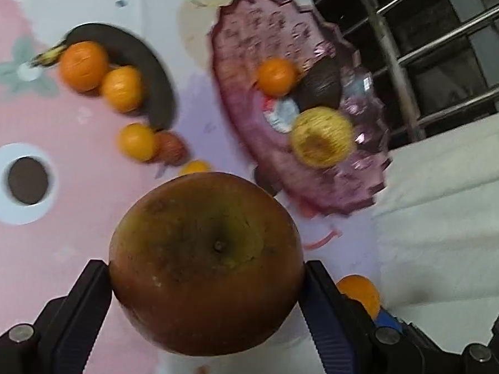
<question>Would the strawberry-like fruit near <173, 146> need a longer hook than the red-brown apple to pull it in to the camera?</question>
<answer>Yes</answer>
<question>With equal real widths, which would appear wider in the image: the red-brown apple or the strawberry-like fruit near <173, 146>?</question>
<answer>The red-brown apple</answer>
<question>If this photo were rotated 180 degrees, would the dark banana end up right of centre?</question>
<answer>Yes</answer>
